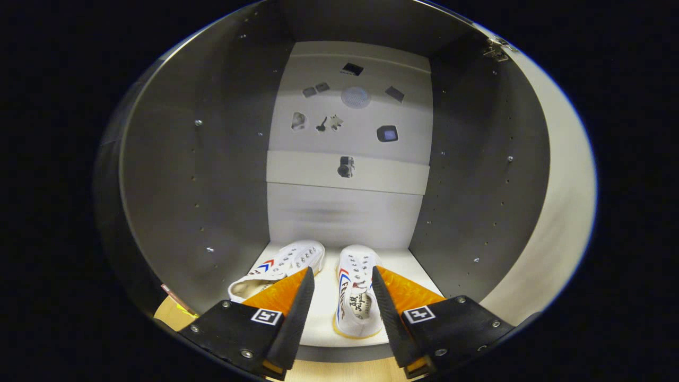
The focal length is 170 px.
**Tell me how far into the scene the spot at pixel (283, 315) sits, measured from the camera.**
About 0.069m

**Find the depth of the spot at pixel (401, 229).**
About 0.385m

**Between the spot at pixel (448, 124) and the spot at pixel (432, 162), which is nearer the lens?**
The spot at pixel (448, 124)

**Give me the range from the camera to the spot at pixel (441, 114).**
About 0.287m

